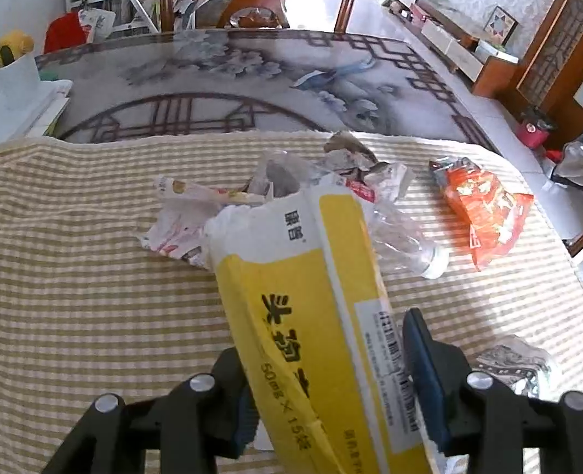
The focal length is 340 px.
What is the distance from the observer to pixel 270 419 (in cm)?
8.0

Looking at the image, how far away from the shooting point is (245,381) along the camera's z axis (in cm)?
8.5

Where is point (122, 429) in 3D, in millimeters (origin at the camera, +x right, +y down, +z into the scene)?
(-42, 45, 64)

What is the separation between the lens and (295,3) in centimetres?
280.7

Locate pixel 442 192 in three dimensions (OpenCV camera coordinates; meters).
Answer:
(0.154, -0.046, 0.319)

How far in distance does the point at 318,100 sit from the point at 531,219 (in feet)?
1.047

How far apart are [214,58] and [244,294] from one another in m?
0.491

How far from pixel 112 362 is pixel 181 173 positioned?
0.613 feet

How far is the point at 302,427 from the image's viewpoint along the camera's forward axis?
76mm

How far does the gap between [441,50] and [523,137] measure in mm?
1133

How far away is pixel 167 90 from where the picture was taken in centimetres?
40.4

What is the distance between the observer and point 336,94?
1.438ft

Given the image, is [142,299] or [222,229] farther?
[142,299]

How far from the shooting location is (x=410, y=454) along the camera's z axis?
0.076 metres

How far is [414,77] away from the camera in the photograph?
51.6cm

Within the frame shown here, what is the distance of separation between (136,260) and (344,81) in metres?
0.384

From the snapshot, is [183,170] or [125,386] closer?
[125,386]

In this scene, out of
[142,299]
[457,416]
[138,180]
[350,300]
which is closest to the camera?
[457,416]

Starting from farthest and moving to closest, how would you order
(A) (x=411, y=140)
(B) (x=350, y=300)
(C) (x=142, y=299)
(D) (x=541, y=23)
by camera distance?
(D) (x=541, y=23) → (A) (x=411, y=140) → (C) (x=142, y=299) → (B) (x=350, y=300)

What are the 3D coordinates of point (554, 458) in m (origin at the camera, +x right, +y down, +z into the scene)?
(0.057, 0.053, 0.047)

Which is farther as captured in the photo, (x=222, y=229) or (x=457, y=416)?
(x=222, y=229)

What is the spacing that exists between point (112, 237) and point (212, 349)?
133 millimetres

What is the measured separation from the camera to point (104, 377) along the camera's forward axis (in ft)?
0.663
